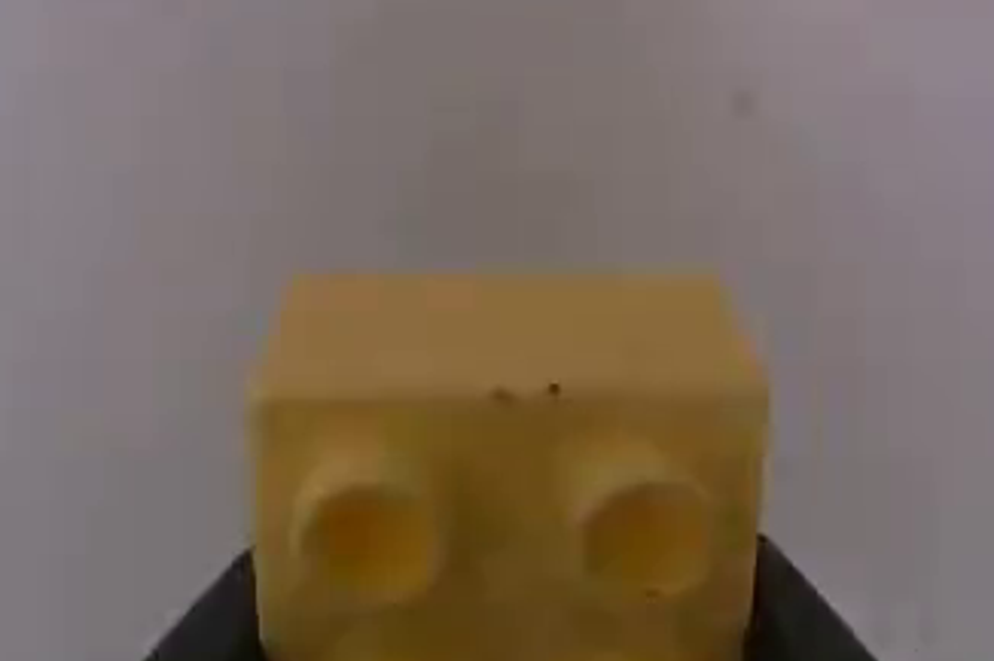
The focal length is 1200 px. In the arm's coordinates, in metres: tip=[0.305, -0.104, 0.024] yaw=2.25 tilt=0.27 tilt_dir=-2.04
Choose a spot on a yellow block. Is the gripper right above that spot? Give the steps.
Yellow block: at (507, 351)
Where the gripper would land: (507, 607)
Gap right in the picture ≈ 0.002 m
Gap up in the picture ≈ 0.026 m
Picture right, in the arm's axes = (cos(yaw), sin(yaw)) = (cos(2.25), sin(2.25)) = (-0.628, 0.778)
Picture up, in the arm's axes = (-sin(yaw), cos(yaw)) = (-0.778, -0.628)
Move = gap right × picture right + gap up × picture up = 0.002 × (-0.628, 0.778) + 0.026 × (-0.778, -0.628) = (-0.021, -0.015) m
Goal = tip + move = (0.305, -0.104) + (-0.021, -0.015) = (0.284, -0.119) m
Length of the move = √((-0.021)² + (-0.015)²) = 0.026 m
Lined up (within 0.02 m)? 0.026 ≥ 0.02, so no
